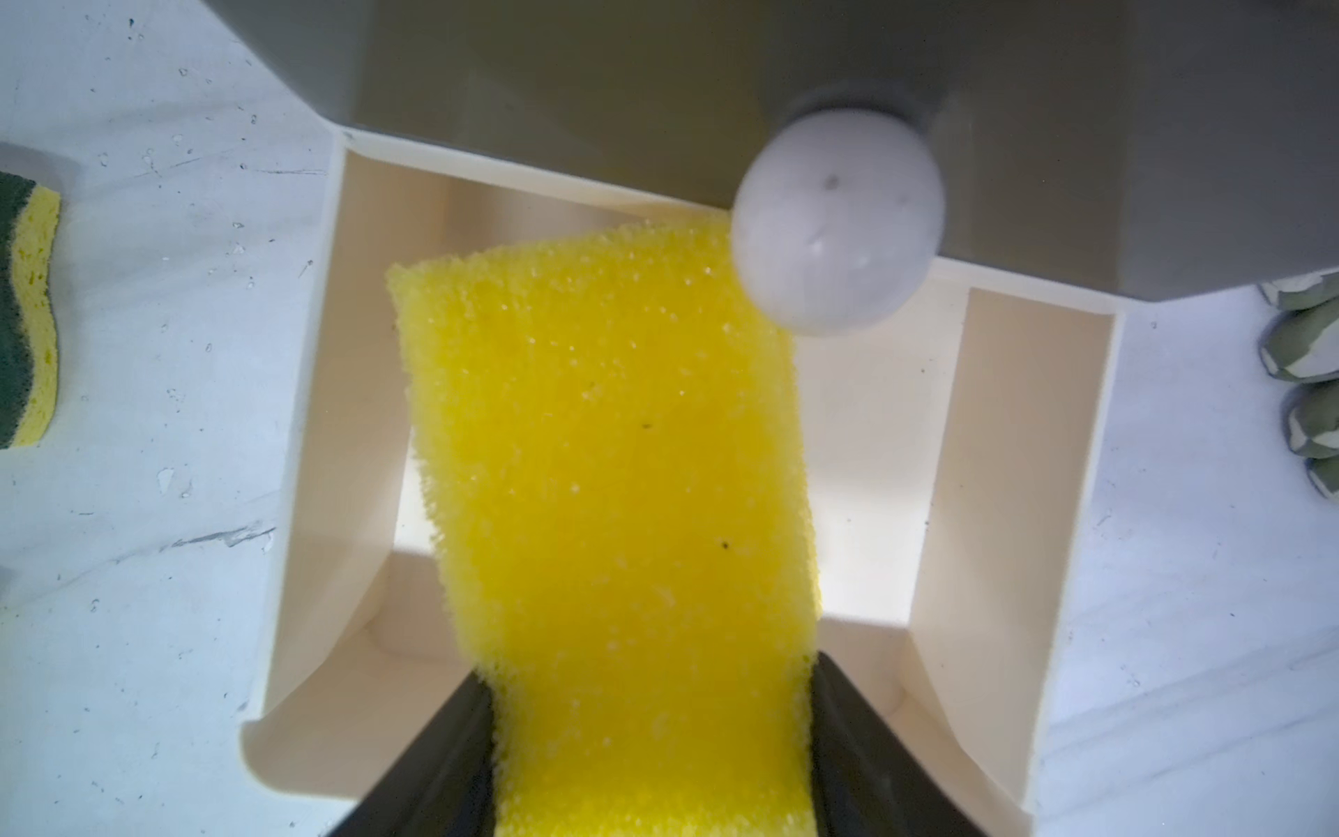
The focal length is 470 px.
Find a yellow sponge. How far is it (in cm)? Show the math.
Location: (615, 470)
Endpoints: (442, 573), (811, 517)
Size in the image = √((811 - 442)² + (573 - 517)²) = 373 px
Physical size ≈ 6.5 cm
Depth = focal length · physical size / size in the image = 470 · 6.5 / 373 = 8.2 cm
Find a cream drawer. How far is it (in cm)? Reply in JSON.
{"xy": [340, 434], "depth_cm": 12.0}
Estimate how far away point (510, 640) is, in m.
0.081
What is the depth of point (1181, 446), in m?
0.271
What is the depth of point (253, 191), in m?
0.226
